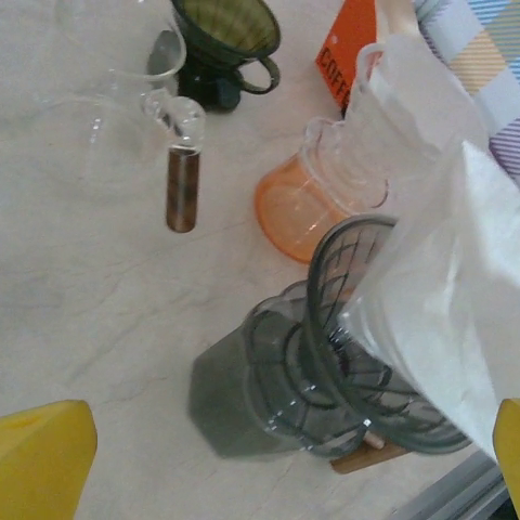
[request] Using the orange cup @ (297, 206) as the baseline, is the coffee filter @ (459, 293) farther from the camera or closer to it?
Options: farther | closer
[reply] closer
[request] Judging by the photo, is the coffee filter @ (459, 293) more to the left or more to the right than the orange cup @ (297, 206)?
Options: left | right
[reply] right
[request] Assuming the orange cup @ (297, 206) stays put, should the coffee filter @ (459, 293) be carried down or up in the picture to reach it?
Options: down | up
[reply] up
